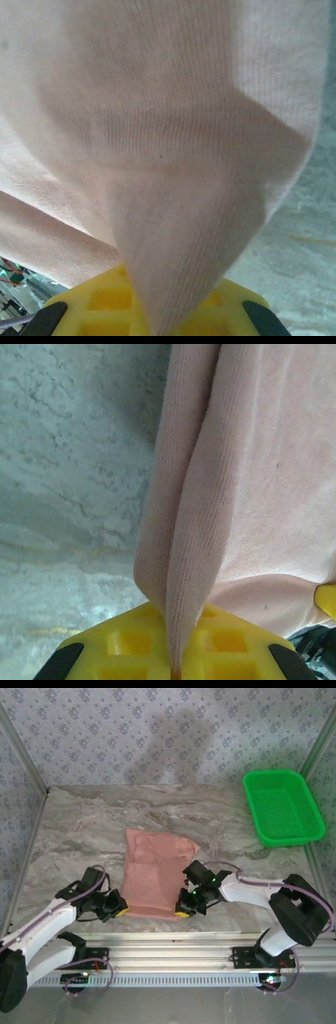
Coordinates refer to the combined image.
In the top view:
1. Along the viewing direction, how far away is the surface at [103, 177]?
9.5 cm.
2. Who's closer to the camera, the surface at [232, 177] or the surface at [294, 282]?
The surface at [232, 177].
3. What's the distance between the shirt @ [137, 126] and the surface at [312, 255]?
6.7 cm.
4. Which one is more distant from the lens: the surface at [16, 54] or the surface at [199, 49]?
The surface at [16, 54].
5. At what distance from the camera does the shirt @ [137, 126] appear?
7.9 cm.
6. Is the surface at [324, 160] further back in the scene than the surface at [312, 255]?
No.
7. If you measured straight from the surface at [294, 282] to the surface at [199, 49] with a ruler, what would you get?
8.6 cm.
